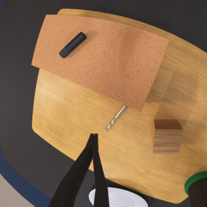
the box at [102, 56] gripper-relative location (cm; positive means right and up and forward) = [0.8, 10.4, 5.5]
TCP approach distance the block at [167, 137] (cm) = 3.1
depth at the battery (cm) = 16.5
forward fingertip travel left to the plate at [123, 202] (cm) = 6.3
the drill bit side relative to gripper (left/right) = right
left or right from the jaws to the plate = right
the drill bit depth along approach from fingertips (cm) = 10.3
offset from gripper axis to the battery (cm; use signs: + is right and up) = [-3.8, 12.4]
